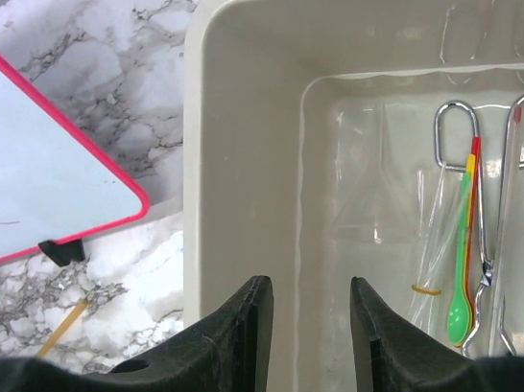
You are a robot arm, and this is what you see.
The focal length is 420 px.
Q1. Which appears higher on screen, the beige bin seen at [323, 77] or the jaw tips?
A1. In the photo, the beige bin seen at [323, 77] appears higher than the jaw tips.

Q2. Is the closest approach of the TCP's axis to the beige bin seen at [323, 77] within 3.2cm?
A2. Yes

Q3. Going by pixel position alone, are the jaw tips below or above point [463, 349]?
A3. In the photo, the jaw tips are above point [463, 349].

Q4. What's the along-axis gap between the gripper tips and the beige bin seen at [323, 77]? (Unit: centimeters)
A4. The forward distance from the fingertips along the gripper's pointing direction to the beige bin seen at [323, 77] is 17.4cm.

